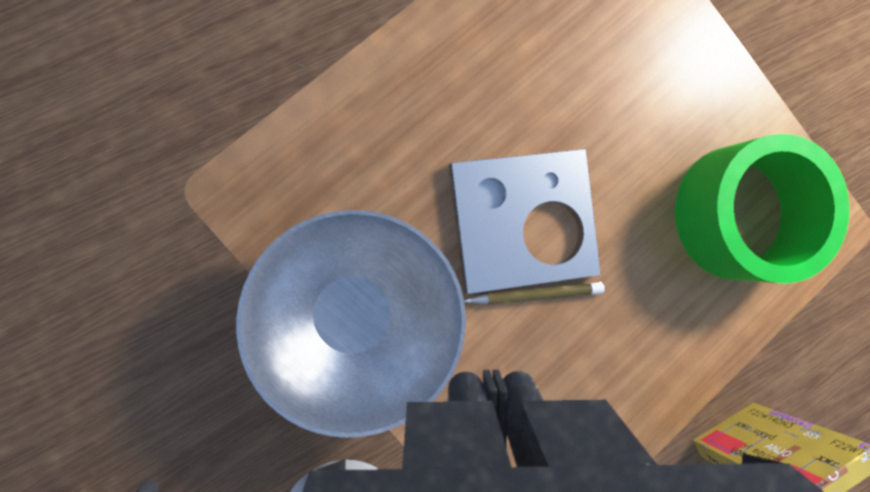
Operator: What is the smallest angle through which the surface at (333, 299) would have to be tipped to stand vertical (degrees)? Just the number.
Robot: 90
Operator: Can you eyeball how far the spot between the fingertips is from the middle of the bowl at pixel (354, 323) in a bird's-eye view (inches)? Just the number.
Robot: 1.3
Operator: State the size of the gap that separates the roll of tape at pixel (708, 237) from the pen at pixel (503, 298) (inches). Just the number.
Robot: 2.7
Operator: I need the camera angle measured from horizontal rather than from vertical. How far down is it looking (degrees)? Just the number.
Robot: 80
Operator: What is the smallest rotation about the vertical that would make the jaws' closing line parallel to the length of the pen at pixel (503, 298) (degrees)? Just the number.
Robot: 4
